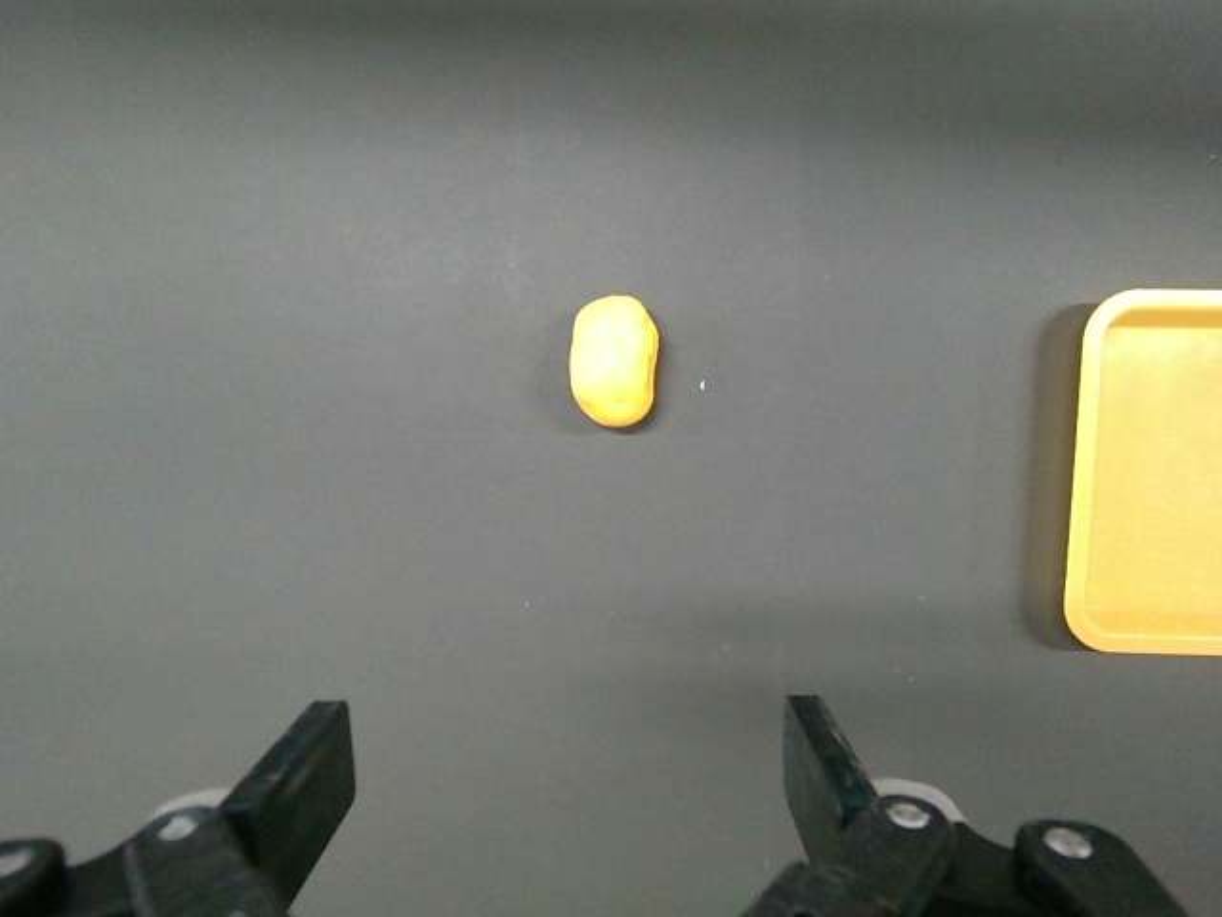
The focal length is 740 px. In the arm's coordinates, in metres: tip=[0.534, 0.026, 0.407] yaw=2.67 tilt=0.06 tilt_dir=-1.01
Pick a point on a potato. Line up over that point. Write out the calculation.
Potato: at (615, 362)
Spot straight below the gripper: (632, 516)
Gap right in the image ≈ -0.008 m
Gap up in the image ≈ 0.115 m
Image right, in the arm's axes = (cos(yaw), sin(yaw)) = (cos(2.67), sin(2.67)) = (-0.891, 0.454)
Image up, in the arm's axes = (-sin(yaw), cos(yaw)) = (-0.454, -0.891)
Move = gap right × image right + gap up × image up = -0.008 × (-0.891, 0.454) + 0.115 × (-0.454, -0.891) = (-0.045, -0.106) m
Goal = tip + move = (0.534, 0.026) + (-0.045, -0.106) = (0.489, -0.080) m
Distance to move = √((-0.045)² + (-0.106)²) = 0.115 m
Lined up already (within 0.02 m)? 0.115 ≥ 0.02, so no
